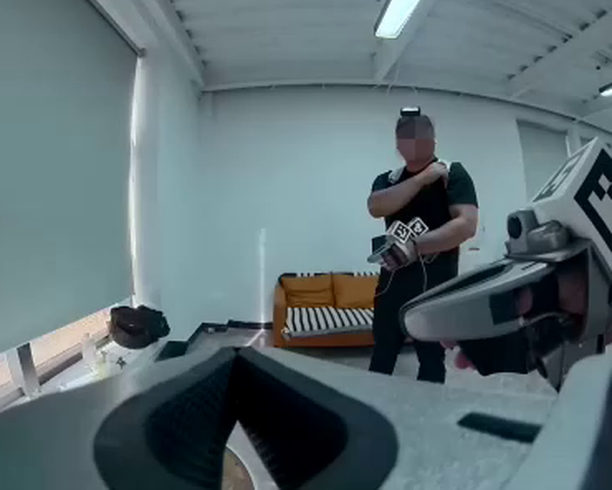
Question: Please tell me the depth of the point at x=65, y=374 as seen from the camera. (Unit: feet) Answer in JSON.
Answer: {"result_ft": 2.8}

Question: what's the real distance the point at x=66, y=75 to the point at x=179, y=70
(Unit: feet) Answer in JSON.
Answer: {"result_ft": 4.3}

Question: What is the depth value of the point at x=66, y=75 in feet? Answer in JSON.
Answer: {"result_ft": 2.4}

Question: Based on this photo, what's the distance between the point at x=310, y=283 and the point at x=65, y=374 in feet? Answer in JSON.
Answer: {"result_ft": 7.3}

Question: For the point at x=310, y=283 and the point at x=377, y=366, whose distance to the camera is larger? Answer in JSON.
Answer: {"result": "point at x=310, y=283"}

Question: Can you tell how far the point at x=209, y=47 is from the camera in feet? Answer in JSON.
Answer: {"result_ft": 6.5}

